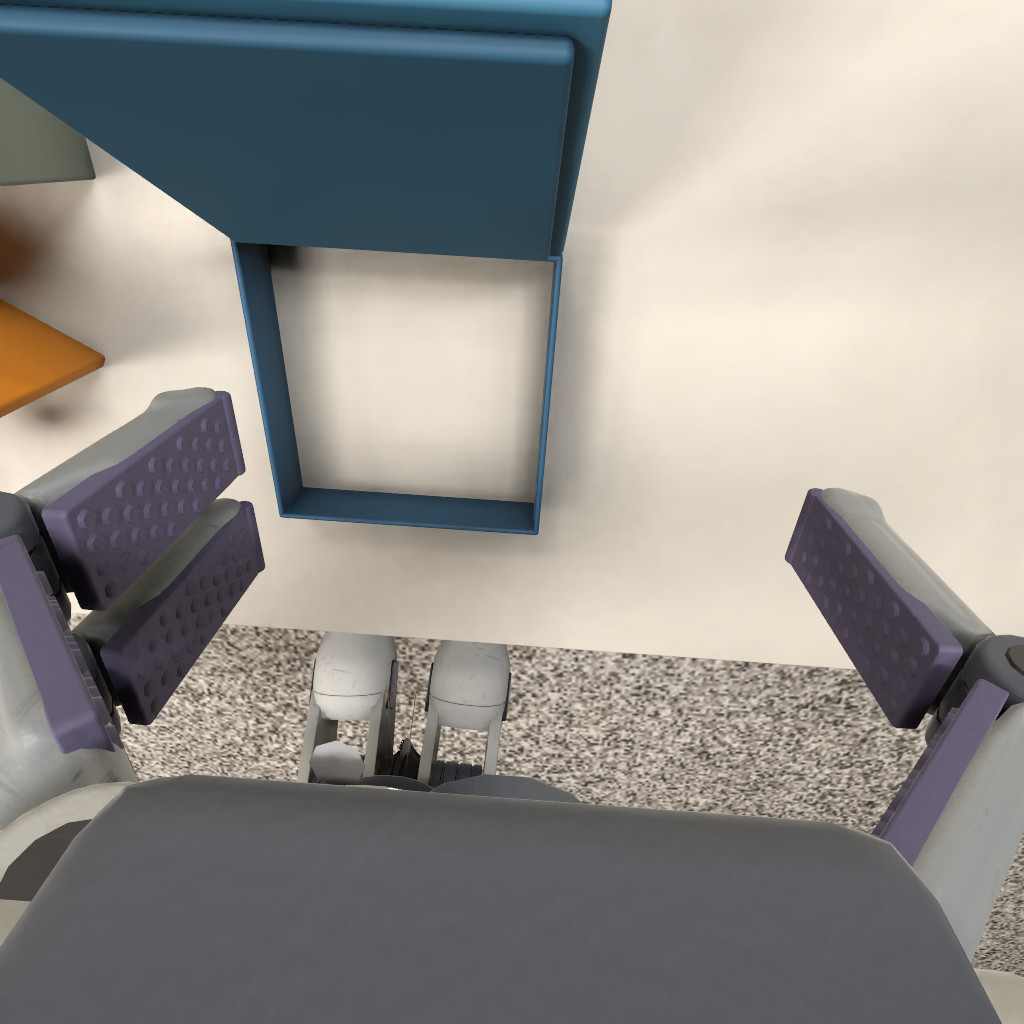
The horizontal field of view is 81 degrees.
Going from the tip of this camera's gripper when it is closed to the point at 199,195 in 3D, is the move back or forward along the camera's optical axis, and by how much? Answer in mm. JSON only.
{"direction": "forward", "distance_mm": 62}

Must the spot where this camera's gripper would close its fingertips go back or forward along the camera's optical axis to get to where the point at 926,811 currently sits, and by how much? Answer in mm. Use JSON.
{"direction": "back", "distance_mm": 68}

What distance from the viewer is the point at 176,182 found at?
0.185 meters

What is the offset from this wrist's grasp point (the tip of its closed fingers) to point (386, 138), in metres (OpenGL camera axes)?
(-0.033, 0.091, -0.016)

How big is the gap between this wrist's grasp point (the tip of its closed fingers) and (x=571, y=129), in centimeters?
9.5

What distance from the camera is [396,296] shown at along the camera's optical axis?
0.947 feet

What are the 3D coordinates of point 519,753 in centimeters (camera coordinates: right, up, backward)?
(2.1, -68.7, -170.5)

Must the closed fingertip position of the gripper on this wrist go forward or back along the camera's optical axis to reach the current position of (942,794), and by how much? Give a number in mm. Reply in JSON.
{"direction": "back", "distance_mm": 67}

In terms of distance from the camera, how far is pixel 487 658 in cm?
76.8

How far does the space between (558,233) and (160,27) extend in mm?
136

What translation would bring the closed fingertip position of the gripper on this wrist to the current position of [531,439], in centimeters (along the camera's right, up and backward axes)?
(0.8, 3.7, -19.1)

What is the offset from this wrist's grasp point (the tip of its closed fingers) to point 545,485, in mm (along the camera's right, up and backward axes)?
(17, 13, -206)

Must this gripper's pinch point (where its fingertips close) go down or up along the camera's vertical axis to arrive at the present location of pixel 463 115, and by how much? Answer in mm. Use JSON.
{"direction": "up", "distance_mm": 88}

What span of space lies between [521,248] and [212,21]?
127mm

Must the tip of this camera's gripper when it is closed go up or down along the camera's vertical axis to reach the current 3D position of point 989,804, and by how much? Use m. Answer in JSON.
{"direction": "down", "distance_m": 0.035}

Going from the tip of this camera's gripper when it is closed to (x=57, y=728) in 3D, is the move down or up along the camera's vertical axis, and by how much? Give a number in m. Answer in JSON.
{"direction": "down", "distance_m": 0.021}

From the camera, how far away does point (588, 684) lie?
154.7cm

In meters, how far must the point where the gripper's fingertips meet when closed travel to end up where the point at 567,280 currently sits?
0.184

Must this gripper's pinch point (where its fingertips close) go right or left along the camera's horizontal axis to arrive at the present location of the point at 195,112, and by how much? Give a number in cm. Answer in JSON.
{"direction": "left", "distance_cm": 7.7}

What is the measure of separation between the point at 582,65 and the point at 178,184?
5.30 inches
